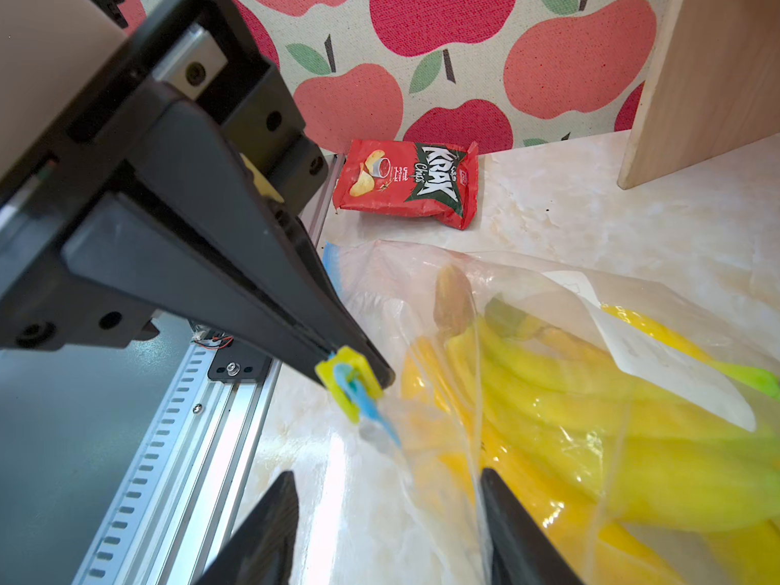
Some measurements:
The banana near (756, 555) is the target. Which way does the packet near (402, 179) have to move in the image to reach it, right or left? right
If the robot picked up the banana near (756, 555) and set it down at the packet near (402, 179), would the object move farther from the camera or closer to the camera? farther
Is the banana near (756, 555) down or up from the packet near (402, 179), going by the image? down
